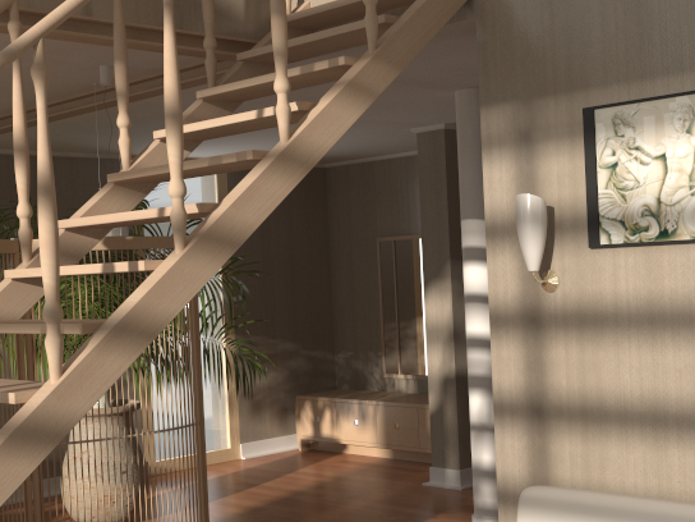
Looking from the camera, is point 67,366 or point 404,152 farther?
point 404,152

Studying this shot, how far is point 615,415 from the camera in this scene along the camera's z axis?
3.88 metres

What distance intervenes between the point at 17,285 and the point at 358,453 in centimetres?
537

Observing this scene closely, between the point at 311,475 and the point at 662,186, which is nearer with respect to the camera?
the point at 662,186

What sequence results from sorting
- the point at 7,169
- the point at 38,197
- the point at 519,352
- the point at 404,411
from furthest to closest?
the point at 404,411 → the point at 7,169 → the point at 519,352 → the point at 38,197

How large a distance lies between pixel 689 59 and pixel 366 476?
16.4ft

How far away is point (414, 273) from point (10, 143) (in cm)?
328

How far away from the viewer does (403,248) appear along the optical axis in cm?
922

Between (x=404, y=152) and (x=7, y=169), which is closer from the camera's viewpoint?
(x=7, y=169)

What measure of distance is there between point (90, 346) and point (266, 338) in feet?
20.4

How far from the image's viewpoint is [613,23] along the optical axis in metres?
3.85

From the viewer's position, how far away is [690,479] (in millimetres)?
3673

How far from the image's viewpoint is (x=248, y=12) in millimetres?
4915

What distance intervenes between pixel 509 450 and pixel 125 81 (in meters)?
2.00

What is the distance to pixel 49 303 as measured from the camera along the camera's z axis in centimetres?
307

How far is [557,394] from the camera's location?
13.3 ft

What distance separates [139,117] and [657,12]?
3601 millimetres

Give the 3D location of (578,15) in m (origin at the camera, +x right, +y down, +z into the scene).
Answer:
(0.81, -0.86, 3.95)

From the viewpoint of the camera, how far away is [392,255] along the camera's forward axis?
30.5ft

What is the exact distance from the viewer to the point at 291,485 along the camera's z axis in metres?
7.86

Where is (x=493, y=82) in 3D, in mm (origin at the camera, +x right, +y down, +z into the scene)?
(549, -667, 4237)

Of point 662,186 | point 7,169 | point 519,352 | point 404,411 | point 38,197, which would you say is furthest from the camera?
point 404,411

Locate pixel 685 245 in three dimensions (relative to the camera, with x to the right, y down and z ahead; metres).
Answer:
(1.11, -0.05, 3.67)
